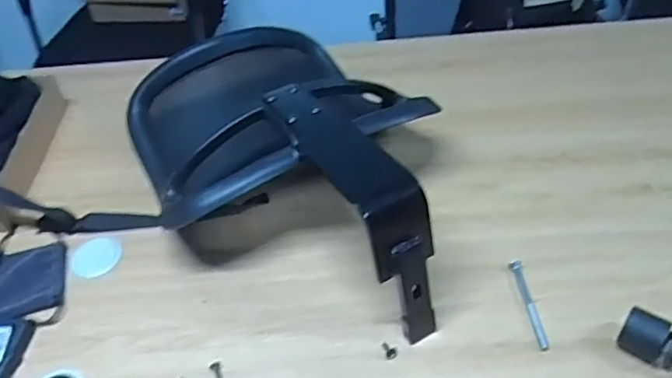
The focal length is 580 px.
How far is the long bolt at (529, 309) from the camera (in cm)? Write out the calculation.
Endpoints: (513, 260), (544, 351)
Actual size ≈ 11.6 cm
Size in the image = √((544 - 513)² + (351 - 260)²) = 96 px
Distance = focal length × actual size / size in the image = 580 × 11.6 / 96 = 70.1 cm
